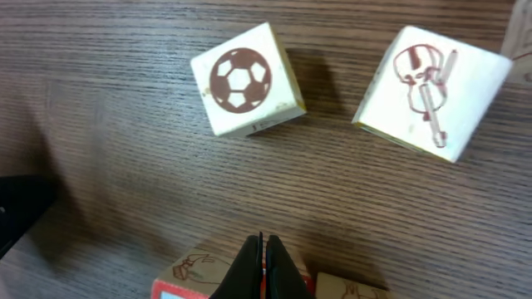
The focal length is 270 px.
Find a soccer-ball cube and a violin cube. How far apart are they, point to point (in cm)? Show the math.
Soccer-ball cube: pixel (248, 80), depth ≈ 8.7 cm
Violin cube: pixel (431, 91), depth ≈ 7.4 cm
Difference across the image ≈ 5.2 cm
Depth difference = 8.7 - 7.4 = 1.3 cm
Straight-line distance = √(difference across the image² + depth difference²) = √(5.2² + 1.3²) = 5.4 cm
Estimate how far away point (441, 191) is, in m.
0.101
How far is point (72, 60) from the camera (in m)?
0.143
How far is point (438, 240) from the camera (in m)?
0.103
